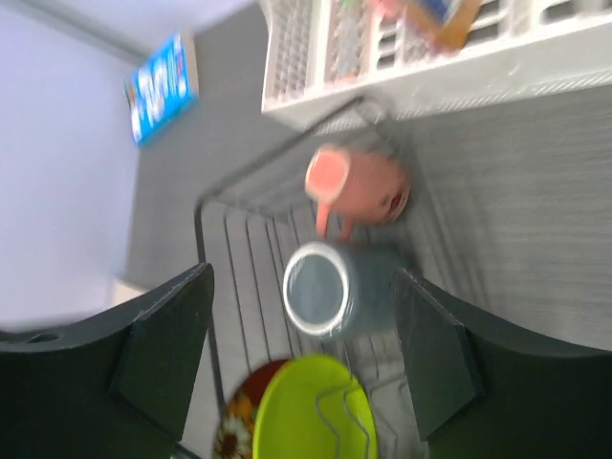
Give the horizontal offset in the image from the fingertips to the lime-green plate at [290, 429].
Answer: Left by 11 mm.
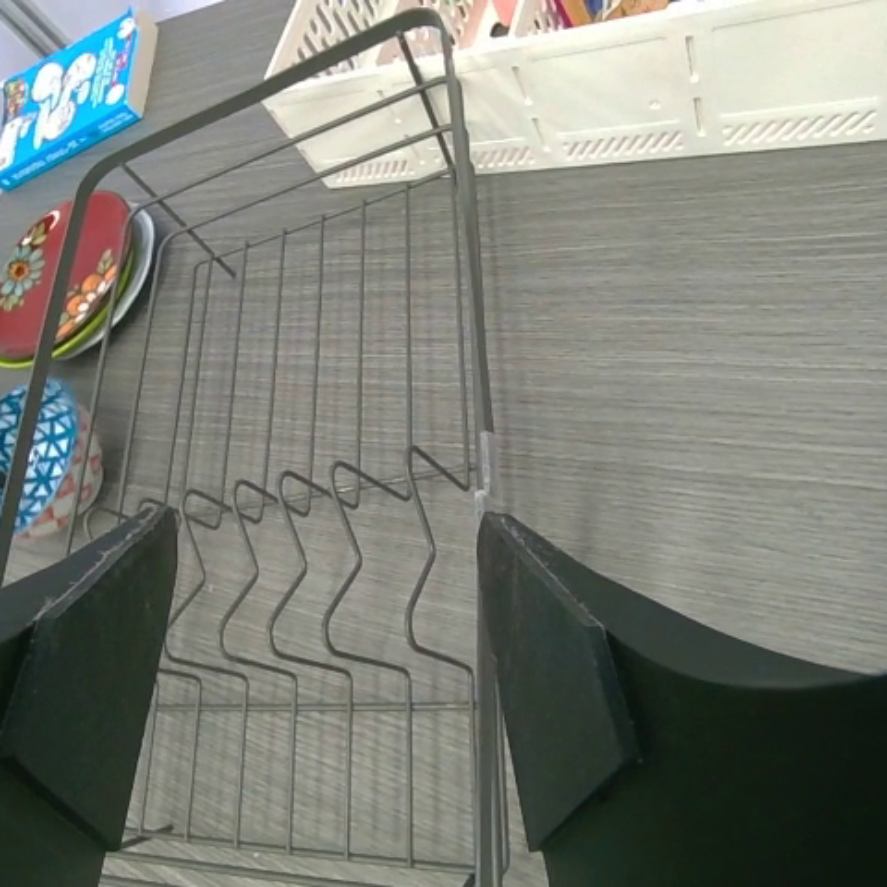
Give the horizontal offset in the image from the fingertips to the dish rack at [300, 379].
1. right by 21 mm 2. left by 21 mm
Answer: 2. left by 21 mm
